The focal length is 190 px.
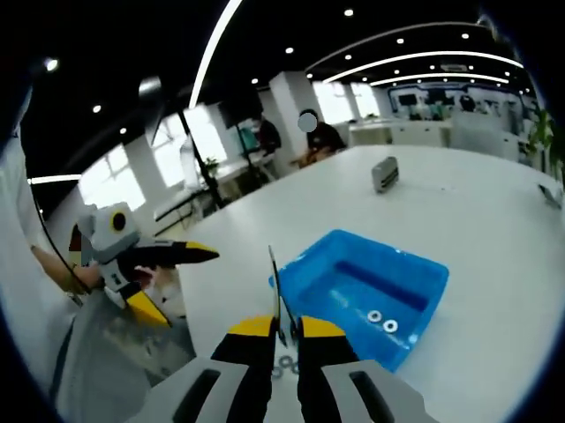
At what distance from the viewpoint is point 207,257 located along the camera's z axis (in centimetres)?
23.5

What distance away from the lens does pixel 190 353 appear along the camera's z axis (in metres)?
0.202

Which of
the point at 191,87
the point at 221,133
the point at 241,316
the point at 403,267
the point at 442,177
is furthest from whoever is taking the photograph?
the point at 221,133

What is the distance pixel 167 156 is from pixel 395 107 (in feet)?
22.361

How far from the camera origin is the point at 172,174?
3369mm

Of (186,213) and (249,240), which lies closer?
(249,240)

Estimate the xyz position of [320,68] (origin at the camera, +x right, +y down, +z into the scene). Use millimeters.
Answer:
(884, -3870, 3324)

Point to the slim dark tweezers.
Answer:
(276,286)

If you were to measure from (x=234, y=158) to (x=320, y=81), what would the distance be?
10.634 feet

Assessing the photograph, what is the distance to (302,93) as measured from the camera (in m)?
3.274

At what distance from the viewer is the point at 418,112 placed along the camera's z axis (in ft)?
10.689

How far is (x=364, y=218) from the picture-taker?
356mm

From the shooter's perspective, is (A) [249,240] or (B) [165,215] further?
(B) [165,215]

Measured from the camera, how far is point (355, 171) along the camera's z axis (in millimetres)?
634

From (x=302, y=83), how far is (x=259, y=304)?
4378 mm

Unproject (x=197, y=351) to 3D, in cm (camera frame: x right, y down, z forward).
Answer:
(-12.0, 17.3, 19.4)

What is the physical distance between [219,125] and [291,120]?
5.360 ft

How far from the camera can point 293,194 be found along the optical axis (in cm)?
61.5
